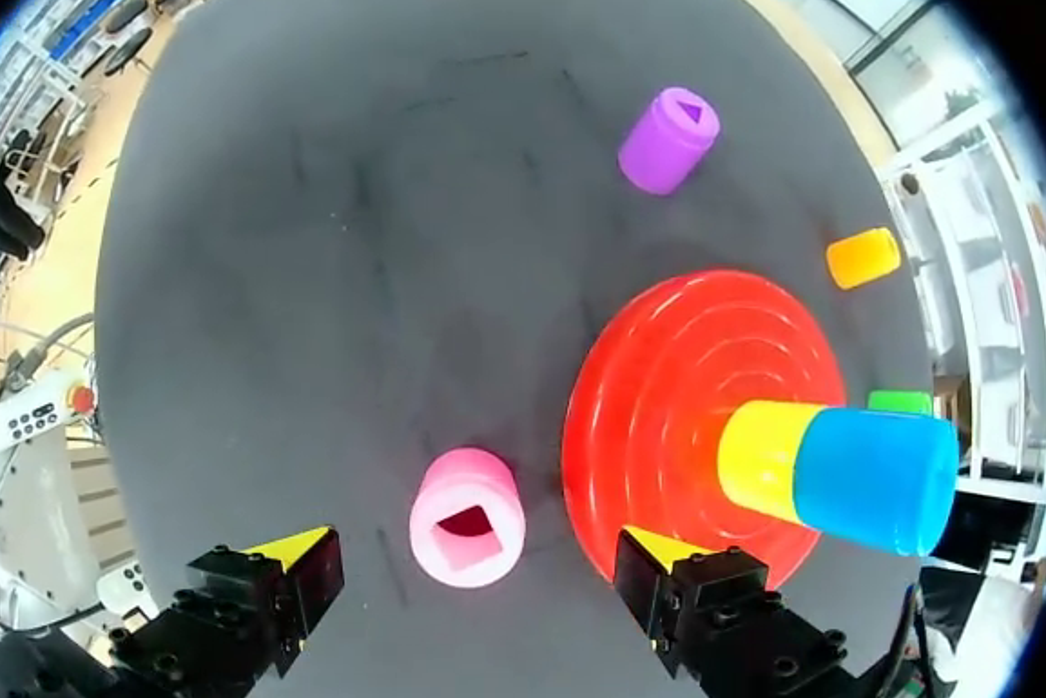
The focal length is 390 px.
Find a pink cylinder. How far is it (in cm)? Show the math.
Position in the image: (466, 521)
Opposite edges: (410, 518), (524, 518)
Size in the image = 524 − 410 = 114 px
Real size ≈ 3.4 cm
Depth = focal length × real size ÷ size in the image = 390 × 3.4 ÷ 114 = 11.6 cm
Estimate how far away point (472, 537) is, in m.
0.115
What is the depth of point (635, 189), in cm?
16.1
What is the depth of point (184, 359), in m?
0.156
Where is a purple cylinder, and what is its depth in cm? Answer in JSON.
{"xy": [677, 131], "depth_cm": 11.7}
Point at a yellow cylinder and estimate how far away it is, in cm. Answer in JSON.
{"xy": [760, 443], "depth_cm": 11.4}
